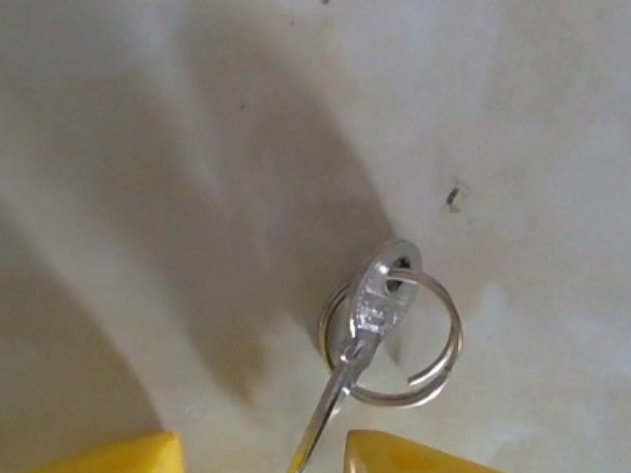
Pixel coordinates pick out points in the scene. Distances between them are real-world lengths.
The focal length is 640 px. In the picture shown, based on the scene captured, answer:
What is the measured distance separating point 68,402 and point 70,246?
0.022m

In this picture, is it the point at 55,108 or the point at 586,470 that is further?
the point at 586,470

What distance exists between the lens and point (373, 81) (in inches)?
3.73

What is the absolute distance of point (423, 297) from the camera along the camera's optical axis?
0.102 m

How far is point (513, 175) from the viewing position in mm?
105

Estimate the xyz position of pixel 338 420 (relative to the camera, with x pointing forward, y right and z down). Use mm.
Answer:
(100, 3, 29)

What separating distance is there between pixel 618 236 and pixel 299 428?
6.4 cm

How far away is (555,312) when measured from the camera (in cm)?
11.1

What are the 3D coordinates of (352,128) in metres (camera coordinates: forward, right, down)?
(0.095, 0.005, -0.016)

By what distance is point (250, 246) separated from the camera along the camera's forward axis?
92 millimetres

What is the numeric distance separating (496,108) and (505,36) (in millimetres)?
11

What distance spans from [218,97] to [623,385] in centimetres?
8.8

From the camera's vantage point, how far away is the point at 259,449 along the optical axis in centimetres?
9.6

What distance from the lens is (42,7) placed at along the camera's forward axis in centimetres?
7.8

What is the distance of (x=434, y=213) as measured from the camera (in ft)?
0.331

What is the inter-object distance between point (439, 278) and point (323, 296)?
0.064 ft

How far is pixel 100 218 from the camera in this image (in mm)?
84

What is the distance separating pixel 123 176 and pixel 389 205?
0.040m

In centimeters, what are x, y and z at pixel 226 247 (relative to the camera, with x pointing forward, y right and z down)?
(9.1, -1.3, 0.2)

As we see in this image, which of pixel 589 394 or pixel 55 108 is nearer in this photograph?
pixel 55 108
